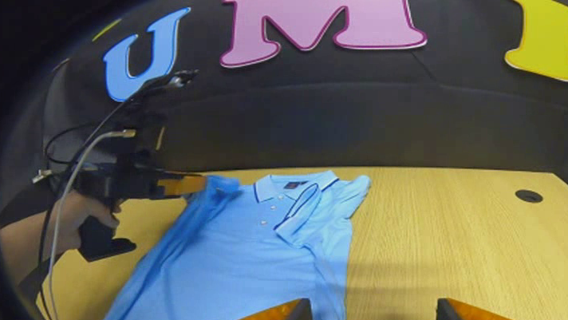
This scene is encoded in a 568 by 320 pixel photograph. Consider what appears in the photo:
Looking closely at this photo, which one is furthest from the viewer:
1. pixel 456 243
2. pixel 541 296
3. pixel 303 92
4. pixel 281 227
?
pixel 303 92

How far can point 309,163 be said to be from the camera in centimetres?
62.1

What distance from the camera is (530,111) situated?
339 millimetres

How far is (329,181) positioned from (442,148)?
0.859 ft

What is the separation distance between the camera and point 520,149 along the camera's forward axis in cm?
38.8

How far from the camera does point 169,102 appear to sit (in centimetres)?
65.4

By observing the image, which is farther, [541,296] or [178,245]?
[178,245]

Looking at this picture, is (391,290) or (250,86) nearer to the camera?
(391,290)

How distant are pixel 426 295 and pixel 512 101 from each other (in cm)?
46.5

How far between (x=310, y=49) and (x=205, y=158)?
0.440m

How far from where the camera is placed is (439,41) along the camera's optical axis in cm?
36.1

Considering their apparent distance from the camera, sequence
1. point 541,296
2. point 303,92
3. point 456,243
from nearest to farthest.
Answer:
point 541,296 → point 456,243 → point 303,92

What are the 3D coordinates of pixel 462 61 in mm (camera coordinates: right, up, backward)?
(304, 232, -363)

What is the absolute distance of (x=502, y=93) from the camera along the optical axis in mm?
355

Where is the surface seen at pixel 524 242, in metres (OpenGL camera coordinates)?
(0.334, -0.123, -0.221)

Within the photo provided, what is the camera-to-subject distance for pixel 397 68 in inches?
16.68

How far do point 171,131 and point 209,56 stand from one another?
279 mm

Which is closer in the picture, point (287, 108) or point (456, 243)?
point (456, 243)

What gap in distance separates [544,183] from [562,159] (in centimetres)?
11.0

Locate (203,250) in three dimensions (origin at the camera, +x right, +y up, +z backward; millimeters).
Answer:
(-141, -154, -383)

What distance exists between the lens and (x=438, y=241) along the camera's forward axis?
284 mm

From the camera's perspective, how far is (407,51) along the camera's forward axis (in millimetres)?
398

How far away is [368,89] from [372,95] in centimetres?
1.6
